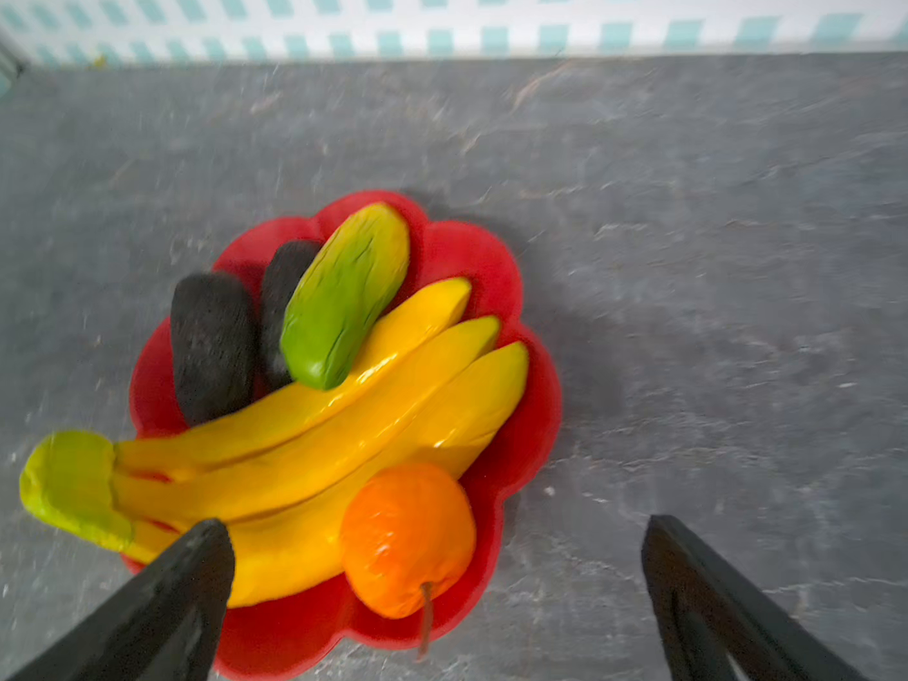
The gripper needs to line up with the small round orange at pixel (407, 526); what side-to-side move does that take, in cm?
left by 1.1
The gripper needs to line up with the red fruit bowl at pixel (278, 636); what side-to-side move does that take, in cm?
left by 7.2
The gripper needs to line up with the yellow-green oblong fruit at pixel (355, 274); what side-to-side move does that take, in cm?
left by 4.4
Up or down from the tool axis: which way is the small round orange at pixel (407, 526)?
down
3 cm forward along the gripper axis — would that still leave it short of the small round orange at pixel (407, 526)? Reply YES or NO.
YES
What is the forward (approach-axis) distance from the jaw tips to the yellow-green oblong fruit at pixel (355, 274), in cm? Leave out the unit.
16.3
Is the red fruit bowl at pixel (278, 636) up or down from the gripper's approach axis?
down
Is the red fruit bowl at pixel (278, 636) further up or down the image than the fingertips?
down
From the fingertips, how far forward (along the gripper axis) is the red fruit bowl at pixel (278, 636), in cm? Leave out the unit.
5.2
